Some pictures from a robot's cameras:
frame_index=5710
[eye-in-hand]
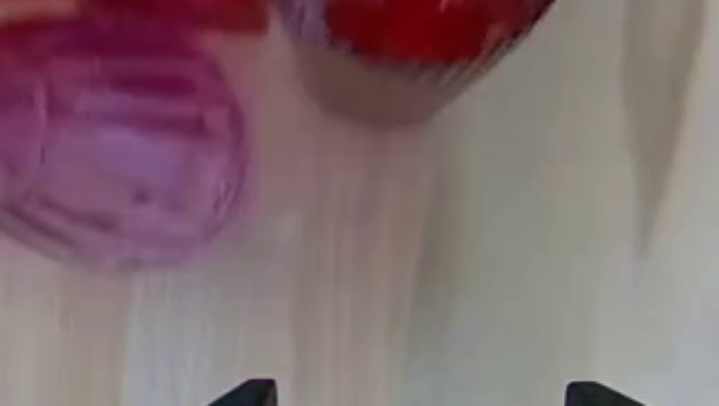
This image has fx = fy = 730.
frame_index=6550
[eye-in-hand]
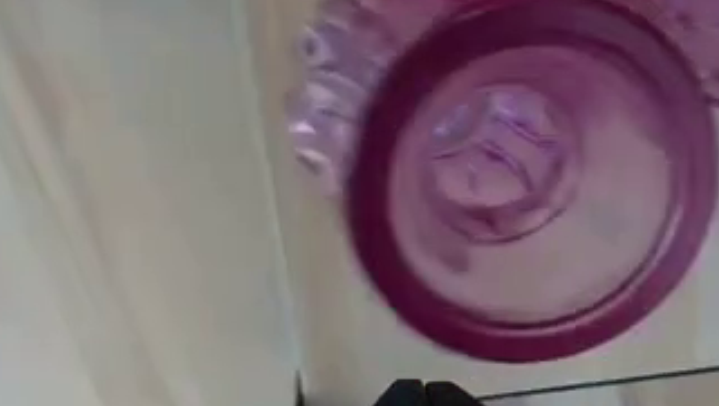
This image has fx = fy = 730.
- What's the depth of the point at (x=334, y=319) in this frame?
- 0.195 m.
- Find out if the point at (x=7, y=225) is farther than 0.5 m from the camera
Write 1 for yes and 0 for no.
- 0
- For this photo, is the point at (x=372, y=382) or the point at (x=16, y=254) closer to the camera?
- The point at (x=372, y=382).
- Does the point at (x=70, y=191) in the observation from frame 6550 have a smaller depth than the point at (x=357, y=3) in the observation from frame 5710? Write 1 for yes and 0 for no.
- 0
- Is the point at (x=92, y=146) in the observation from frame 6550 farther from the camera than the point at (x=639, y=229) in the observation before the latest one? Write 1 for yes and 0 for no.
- 0
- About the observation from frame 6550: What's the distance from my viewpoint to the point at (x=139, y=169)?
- 0.230 m.
